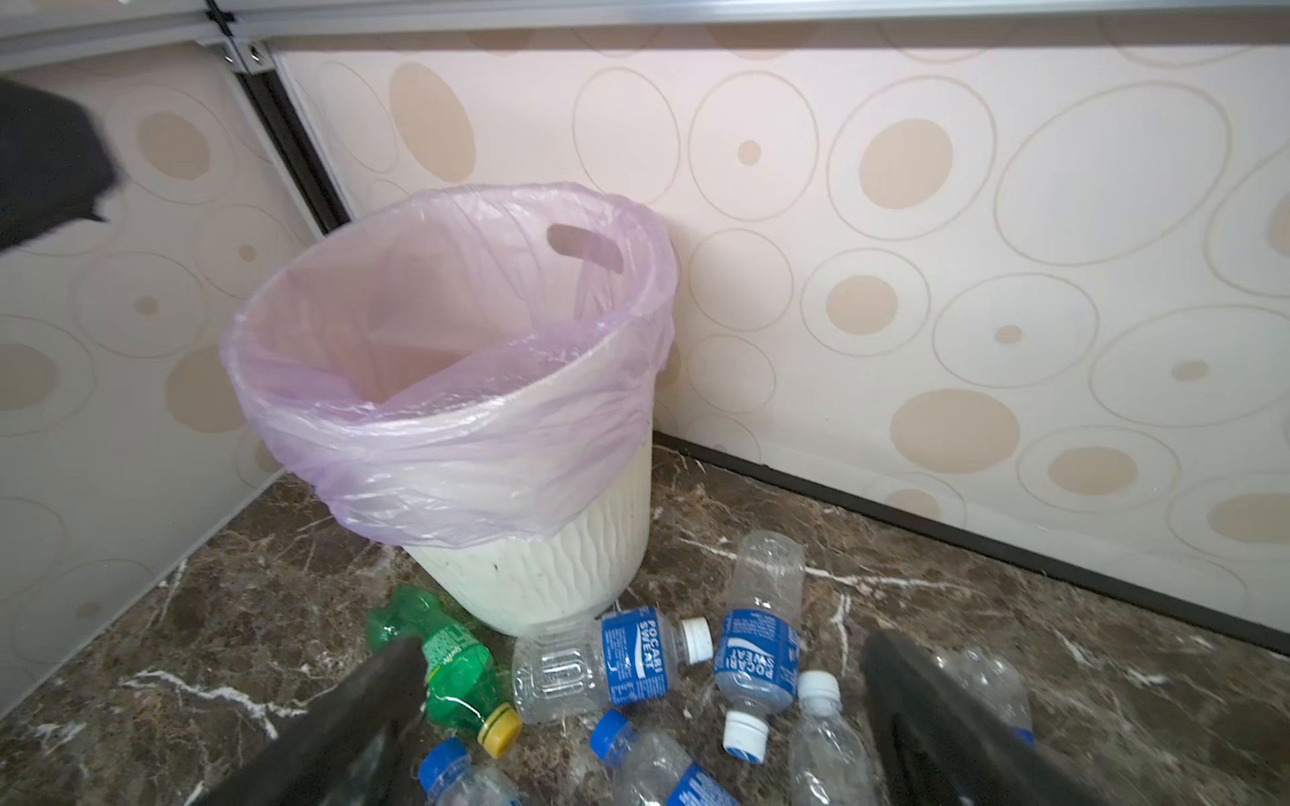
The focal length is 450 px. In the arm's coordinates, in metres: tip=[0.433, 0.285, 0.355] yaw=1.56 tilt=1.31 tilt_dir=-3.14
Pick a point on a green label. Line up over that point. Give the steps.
Green label: at (445, 645)
Where the gripper would land: below the image
Error right in the image ≈ -0.178 m
Error up in the image ≈ 0.113 m
Image right, in the arm's axes = (cos(yaw), sin(yaw)) = (cos(1.56), sin(1.56)) = (0.011, 1.000)
Image up, in the arm's axes = (-sin(yaw), cos(yaw)) = (-1.000, 0.011)
Move = error right × image right + error up × image up = -0.178 × (0.011, 1.000) + 0.113 × (-1.000, 0.011) = (-0.115, -0.177) m
Goal = tip + move = (0.433, 0.285) + (-0.115, -0.177) = (0.318, 0.108) m
Length of the move = √((-0.115)² + (-0.177)²) = 0.211 m
Lined up before moving (within 0.02 m)? 0.211 ≥ 0.02, so no
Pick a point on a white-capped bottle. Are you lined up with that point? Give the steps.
White-capped bottle: at (611, 661)
Where the gripper would land: below the image
Error right in the image ≈ -0.041 m
Error up in the image ≈ 0.097 m
Image right, in the arm's axes = (cos(yaw), sin(yaw)) = (cos(1.56), sin(1.56)) = (0.011, 1.000)
Image up, in the arm's axes = (-sin(yaw), cos(yaw)) = (-1.000, 0.011)
Move = error right × image right + error up × image up = -0.041 × (0.011, 1.000) + 0.097 × (-1.000, 0.011) = (-0.097, -0.040) m
Goal = tip + move = (0.433, 0.285) + (-0.097, -0.040) = (0.336, 0.245) m
Length of the move = √((-0.097)² + (-0.040)²) = 0.105 m
Lined up (within 0.02 m)? 0.105 ≥ 0.02, so no
